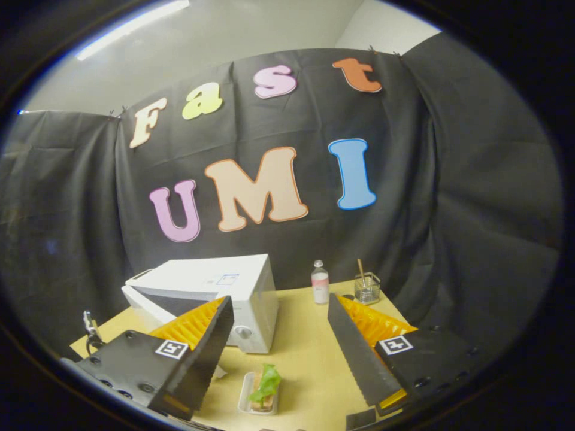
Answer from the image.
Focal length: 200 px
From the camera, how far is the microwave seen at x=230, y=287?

approximately 0.397 m

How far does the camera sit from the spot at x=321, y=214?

approximately 0.714 m

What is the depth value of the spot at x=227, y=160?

approximately 0.706 m

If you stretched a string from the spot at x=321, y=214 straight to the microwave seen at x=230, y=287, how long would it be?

approximately 0.452 m

